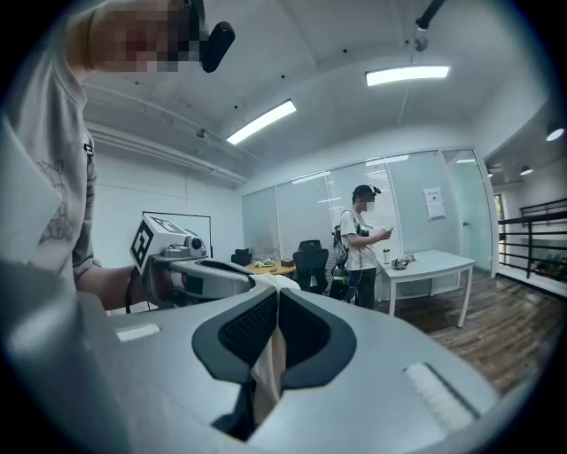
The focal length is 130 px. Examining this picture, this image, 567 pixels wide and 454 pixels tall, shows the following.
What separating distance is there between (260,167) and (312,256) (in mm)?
2417

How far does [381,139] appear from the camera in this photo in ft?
5.788

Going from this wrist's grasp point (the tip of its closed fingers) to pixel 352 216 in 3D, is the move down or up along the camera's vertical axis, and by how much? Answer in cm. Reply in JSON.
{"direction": "up", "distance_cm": 11.2}

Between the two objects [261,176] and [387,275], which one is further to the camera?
[261,176]

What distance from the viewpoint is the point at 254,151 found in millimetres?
3006

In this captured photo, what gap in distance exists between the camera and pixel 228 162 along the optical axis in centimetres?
302.8

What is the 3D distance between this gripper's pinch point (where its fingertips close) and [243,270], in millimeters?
83

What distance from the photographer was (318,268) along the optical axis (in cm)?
182.1

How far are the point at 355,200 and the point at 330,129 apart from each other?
74.19 inches

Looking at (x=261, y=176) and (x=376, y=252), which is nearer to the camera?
(x=376, y=252)

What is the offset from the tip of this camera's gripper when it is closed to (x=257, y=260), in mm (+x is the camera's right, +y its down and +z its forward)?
(-562, 809, 2922)

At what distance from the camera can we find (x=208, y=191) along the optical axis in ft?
9.172

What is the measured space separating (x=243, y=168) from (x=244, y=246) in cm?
206.4

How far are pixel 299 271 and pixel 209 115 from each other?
3.236 m

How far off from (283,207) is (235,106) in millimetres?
2192

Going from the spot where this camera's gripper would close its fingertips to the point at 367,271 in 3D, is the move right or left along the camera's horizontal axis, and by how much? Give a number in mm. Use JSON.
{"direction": "right", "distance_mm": 760}

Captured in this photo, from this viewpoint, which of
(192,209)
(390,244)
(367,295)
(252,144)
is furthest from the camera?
(252,144)

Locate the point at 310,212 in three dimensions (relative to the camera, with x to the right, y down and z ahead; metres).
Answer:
(0.529, -0.200, 2.434)

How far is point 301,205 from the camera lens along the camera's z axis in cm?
253.0

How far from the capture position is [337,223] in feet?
7.144

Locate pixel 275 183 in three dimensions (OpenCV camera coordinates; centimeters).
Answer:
(-14.7, -85.7, 286.1)

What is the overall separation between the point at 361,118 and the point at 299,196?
1.939m

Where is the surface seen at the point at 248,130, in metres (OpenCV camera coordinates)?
(-0.491, -1.364, 1.723)

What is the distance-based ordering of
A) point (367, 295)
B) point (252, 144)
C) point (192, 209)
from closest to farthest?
point (367, 295)
point (192, 209)
point (252, 144)

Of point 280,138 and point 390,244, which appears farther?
point 280,138

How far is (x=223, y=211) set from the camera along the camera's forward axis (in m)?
3.060

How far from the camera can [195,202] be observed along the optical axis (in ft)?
8.264
